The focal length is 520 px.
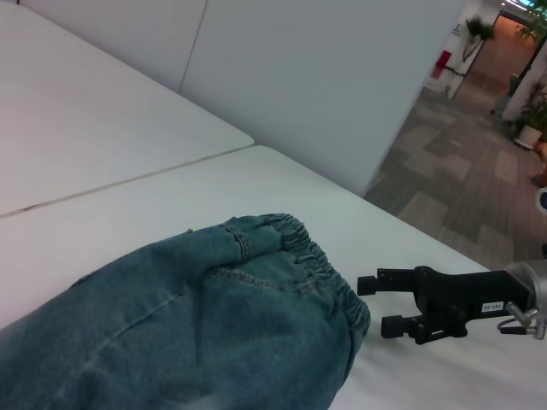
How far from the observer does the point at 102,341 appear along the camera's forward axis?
331 millimetres

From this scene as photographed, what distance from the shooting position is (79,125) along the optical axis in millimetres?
674

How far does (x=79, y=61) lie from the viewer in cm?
89.9

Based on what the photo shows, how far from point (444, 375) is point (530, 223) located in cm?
339.9

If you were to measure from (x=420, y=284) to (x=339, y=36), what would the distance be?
18.68 inches

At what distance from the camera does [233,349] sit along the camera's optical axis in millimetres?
363

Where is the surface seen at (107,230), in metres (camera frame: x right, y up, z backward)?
(-0.152, -0.021, -0.496)

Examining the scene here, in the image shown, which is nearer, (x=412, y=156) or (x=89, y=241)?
(x=89, y=241)

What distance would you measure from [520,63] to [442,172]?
118.59 inches

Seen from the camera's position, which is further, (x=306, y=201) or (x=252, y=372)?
(x=306, y=201)

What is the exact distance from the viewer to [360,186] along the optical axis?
0.863m

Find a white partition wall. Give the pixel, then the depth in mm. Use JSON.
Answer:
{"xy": [324, 78], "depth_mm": 843}

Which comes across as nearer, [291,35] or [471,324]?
[471,324]

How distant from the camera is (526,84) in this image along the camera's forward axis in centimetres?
599.7

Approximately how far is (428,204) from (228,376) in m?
2.918

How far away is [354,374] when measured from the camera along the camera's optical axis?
44.8 cm

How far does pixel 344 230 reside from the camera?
702 millimetres

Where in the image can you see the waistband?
(311,257)

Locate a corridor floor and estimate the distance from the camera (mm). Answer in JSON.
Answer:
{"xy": [461, 180], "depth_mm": 3795}

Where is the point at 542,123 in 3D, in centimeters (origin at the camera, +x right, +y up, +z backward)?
(314.4, 97.1, -602.3)
